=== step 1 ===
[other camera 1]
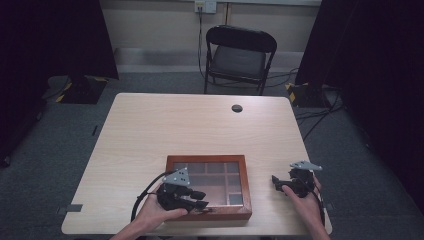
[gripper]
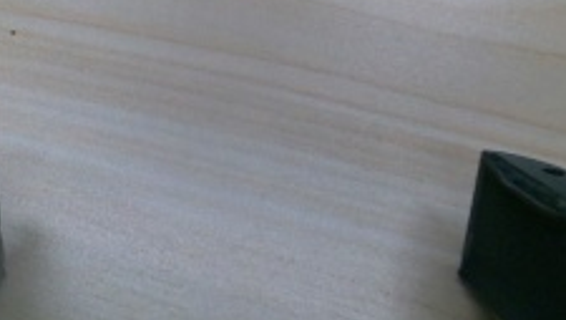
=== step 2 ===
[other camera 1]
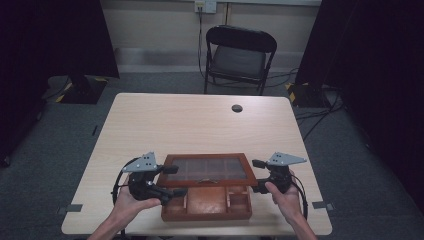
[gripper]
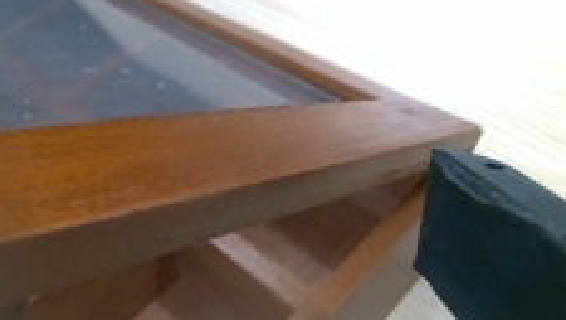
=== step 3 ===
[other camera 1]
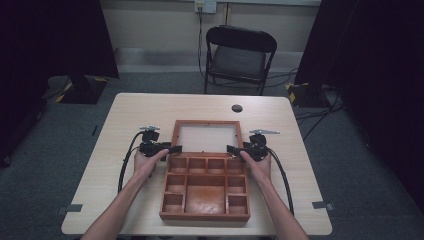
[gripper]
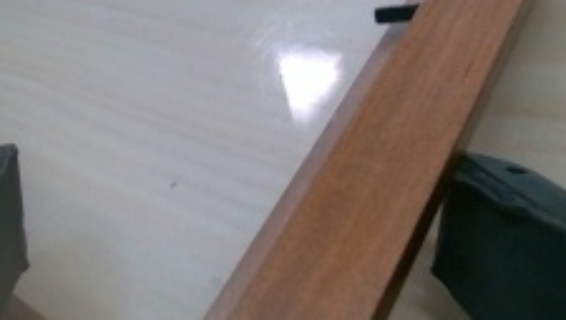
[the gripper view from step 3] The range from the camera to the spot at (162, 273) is 135 mm.
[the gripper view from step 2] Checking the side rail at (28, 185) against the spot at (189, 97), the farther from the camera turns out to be the spot at (189, 97).
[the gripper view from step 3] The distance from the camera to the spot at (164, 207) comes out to 146 mm.
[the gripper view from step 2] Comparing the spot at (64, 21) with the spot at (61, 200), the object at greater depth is the spot at (64, 21).
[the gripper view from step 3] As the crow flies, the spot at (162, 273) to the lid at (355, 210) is 70 mm.
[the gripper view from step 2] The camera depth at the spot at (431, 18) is 309 mm.
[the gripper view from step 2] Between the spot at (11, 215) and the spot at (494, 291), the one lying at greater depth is the spot at (494, 291).
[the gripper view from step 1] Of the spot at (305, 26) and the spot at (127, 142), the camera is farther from the spot at (305, 26).
